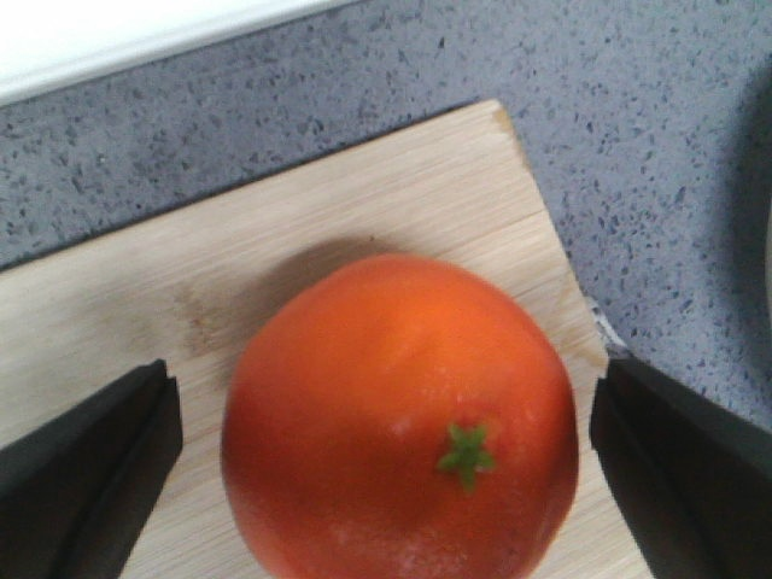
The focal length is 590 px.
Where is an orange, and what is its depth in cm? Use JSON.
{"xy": [401, 428], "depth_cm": 9.7}
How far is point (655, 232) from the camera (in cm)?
18.8
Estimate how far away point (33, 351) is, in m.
0.135
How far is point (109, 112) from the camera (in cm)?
15.7
